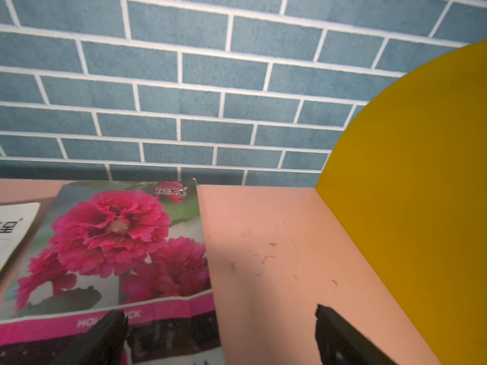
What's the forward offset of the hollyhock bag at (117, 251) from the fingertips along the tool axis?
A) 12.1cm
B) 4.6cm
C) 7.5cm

B)

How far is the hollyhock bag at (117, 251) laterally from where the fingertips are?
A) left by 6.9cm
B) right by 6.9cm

A)

